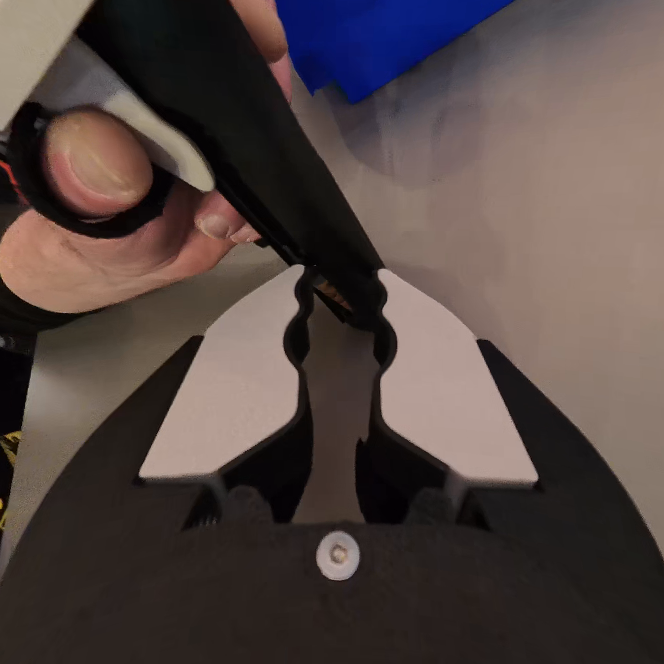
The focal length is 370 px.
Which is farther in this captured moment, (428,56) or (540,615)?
(428,56)

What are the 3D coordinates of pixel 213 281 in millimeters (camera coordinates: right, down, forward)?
(-80, -36, 248)

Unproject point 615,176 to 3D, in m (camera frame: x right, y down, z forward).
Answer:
(0.123, -0.068, 0.150)

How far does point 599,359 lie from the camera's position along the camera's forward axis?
0.455 feet

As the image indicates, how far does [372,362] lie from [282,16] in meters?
0.18

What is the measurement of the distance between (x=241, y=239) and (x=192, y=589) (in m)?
0.13

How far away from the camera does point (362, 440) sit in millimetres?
174

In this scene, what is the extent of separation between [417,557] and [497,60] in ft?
0.80

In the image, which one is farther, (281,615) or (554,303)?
(554,303)

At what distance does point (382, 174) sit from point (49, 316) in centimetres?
26.9

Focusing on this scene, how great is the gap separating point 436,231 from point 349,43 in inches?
4.65

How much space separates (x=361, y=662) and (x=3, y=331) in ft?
1.28

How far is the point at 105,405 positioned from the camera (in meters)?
0.27

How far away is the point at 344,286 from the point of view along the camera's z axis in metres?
0.14

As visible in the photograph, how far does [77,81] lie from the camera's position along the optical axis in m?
0.07

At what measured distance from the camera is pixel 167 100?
7.8 cm

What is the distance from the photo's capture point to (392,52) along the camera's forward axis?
203 mm

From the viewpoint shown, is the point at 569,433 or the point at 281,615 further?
the point at 569,433

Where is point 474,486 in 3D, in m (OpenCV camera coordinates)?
(0.024, 0.026, 0.064)

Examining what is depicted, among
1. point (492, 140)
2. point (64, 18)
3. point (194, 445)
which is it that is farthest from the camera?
point (492, 140)

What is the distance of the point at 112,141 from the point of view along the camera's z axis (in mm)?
80

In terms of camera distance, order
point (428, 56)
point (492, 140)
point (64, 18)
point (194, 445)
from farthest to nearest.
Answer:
1. point (428, 56)
2. point (492, 140)
3. point (194, 445)
4. point (64, 18)

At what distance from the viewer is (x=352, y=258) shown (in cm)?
12.9
